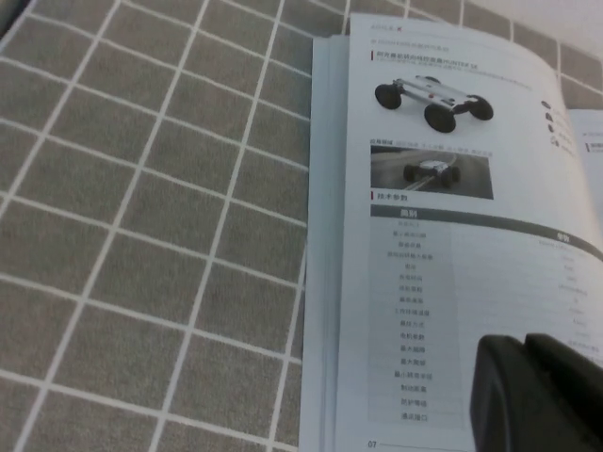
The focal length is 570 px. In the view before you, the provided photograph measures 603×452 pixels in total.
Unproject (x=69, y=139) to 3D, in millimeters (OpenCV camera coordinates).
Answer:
(-117, -48, 292)

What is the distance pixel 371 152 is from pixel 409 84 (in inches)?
2.76

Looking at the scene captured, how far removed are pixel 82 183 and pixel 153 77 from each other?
0.088 m

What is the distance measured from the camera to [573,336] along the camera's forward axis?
29.9 centimetres

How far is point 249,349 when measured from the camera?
268 millimetres

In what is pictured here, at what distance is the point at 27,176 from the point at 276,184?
0.420 feet

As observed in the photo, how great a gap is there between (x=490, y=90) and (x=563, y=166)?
0.234ft

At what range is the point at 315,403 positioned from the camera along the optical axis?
266 mm

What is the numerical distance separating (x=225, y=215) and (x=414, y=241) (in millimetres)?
103

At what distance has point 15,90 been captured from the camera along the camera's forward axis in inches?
11.67

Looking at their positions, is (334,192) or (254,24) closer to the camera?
(334,192)

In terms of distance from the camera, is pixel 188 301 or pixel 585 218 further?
pixel 585 218

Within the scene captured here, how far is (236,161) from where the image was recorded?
32.4 centimetres

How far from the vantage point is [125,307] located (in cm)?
25.7

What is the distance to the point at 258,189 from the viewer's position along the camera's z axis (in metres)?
0.320

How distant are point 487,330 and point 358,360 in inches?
2.70

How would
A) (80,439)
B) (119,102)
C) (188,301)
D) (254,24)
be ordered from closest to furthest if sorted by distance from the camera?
(80,439), (188,301), (119,102), (254,24)

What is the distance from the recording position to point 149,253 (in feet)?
0.901

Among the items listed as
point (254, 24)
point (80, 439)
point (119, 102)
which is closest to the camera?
point (80, 439)

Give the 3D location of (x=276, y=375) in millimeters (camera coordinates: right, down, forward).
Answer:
(-10, 66, 267)

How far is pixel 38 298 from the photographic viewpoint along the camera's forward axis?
0.245 m

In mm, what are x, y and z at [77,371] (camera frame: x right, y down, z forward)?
(-91, 56, 236)

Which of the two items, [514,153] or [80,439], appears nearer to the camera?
[80,439]
